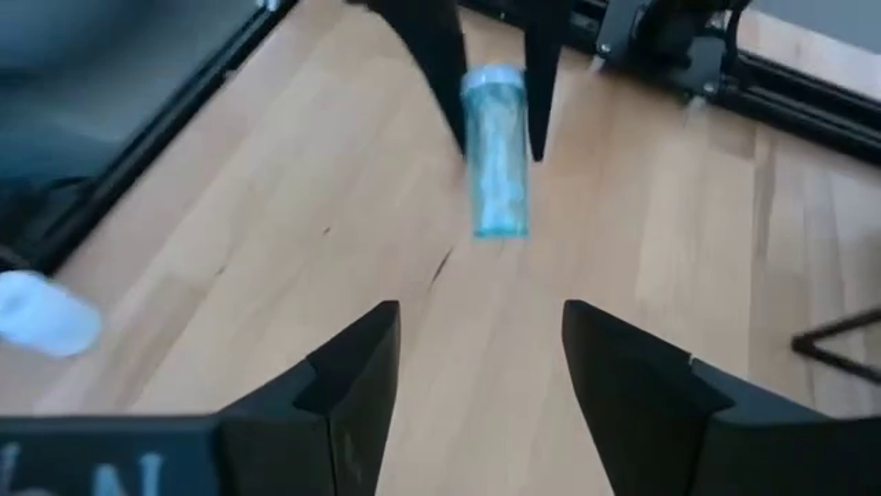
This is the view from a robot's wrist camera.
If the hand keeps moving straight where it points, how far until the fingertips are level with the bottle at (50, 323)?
4.4 inches ahead.
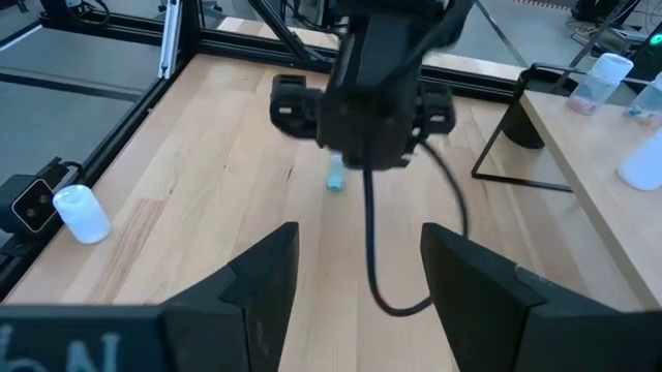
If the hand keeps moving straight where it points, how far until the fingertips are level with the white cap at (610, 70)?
11.4 inches ahead.
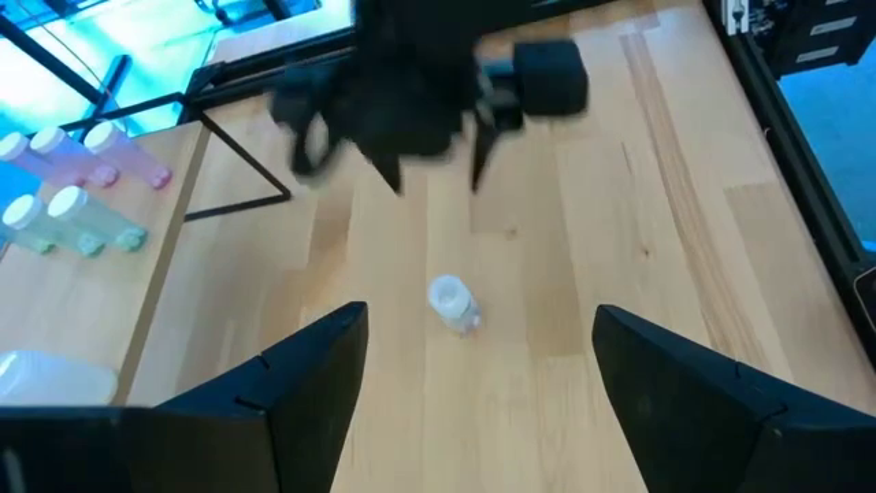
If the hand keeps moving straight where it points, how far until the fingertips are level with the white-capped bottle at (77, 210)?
8.5 inches ahead.
